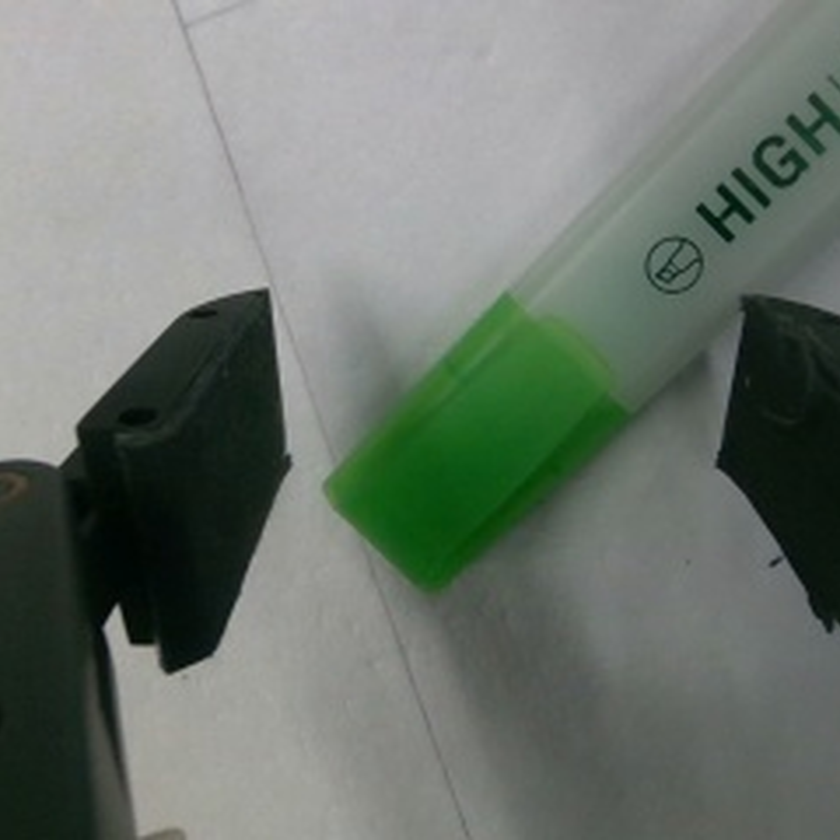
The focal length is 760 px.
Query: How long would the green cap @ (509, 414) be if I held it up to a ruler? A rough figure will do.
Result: Measured end to end, the green cap @ (509, 414) is approximately 4 cm.
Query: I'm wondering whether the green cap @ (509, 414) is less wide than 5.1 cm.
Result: Yes.
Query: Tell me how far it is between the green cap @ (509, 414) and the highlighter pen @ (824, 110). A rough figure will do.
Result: The direct distance between the green cap @ (509, 414) and the highlighter pen @ (824, 110) works out to 5 cm.
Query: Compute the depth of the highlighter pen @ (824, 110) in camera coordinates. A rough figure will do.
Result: Along the camera's viewing axis, the highlighter pen @ (824, 110) is 9 cm out.
